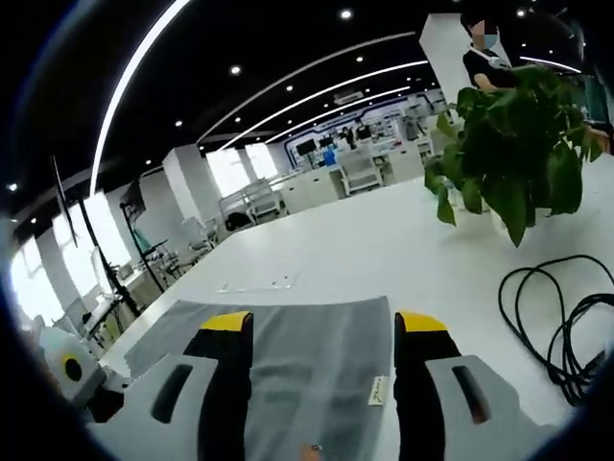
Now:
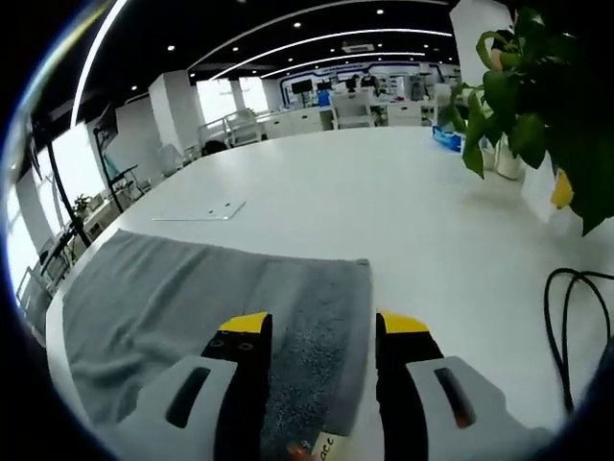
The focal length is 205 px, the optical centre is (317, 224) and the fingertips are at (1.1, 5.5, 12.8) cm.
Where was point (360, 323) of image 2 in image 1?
[385, 341]
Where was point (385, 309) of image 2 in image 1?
[403, 309]
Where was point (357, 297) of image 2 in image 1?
[382, 322]
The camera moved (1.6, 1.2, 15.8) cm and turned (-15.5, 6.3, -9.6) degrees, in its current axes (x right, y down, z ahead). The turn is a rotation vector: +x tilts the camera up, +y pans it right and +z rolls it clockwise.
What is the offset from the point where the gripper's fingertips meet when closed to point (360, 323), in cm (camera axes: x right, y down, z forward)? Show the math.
Match in image 1: (385, 341)
Lens distortion: too large to triangulate
Depth: about 13.2 cm
Right of the camera: about 3.0 cm
Down from the camera: about 7.1 cm
From the fingertips = (right, down, depth) - fingertips = (3.0, 7.1, 13.2) - (1.1, 5.5, 12.8) = (1.9, 1.6, 0.4) cm
Is that point where the fingertips would close? maybe
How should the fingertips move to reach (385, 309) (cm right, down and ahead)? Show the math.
Match in image 1: (403, 309)
Lens distortion: too large to triangulate
Depth: about 13.7 cm
Right of the camera: about 5.0 cm
Down from the camera: about 6.4 cm
From the fingertips = (right, down, depth) - fingertips = (5.0, 6.4, 13.7) - (1.1, 5.5, 12.8) = (3.9, 0.9, 0.9) cm
Is that point where the fingertips would close? maybe
